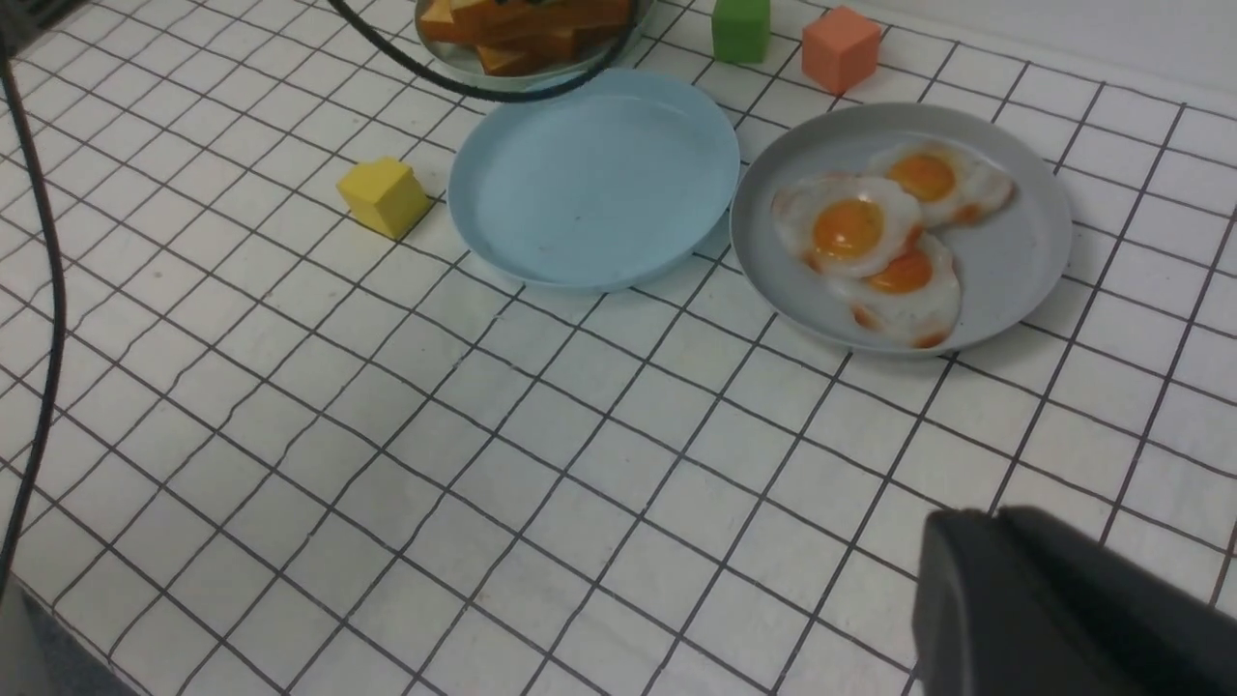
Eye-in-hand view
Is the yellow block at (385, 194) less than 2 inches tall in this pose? Yes.
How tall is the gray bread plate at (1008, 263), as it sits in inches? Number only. 0.6
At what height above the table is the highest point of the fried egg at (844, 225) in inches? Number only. 0.8
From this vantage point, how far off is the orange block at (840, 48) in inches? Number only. 22.0
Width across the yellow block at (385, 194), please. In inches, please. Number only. 1.9
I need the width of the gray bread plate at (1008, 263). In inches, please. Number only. 7.3
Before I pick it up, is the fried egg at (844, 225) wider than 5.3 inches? No.
